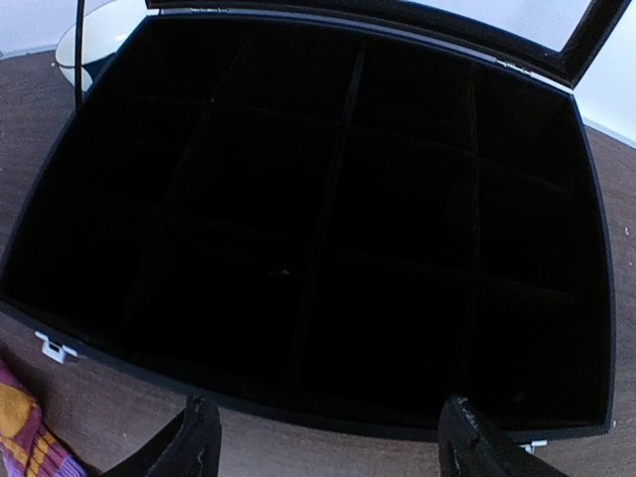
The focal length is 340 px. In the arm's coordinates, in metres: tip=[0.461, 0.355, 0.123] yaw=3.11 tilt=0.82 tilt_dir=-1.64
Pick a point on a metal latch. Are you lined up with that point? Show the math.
Metal latch: pixel (54, 350)
Where the gripper would land, going straight down: (325, 407)
Offset right in the image ≈ -0.129 m
Offset up in the image ≈ 0.013 m
Image right, in the arm's axes = (cos(yaw), sin(yaw)) = (cos(3.11), sin(3.11)) = (-1.000, 0.032)
Image up, in the arm's axes = (-sin(yaw), cos(yaw)) = (-0.032, -1.000)
Move = offset right * image right + offset up * image up = -0.129 * (-1.000, 0.032) + 0.013 * (-0.032, -1.000) = (0.129, -0.017) m
Goal = tip + move = (0.461, 0.355) + (0.129, -0.017) = (0.590, 0.338) m
Length of the move = sqrt(0.129^2 + (-0.017)^2) = 0.130 m
Lined up (within 0.02 m)? 0.130 >= 0.02, so no
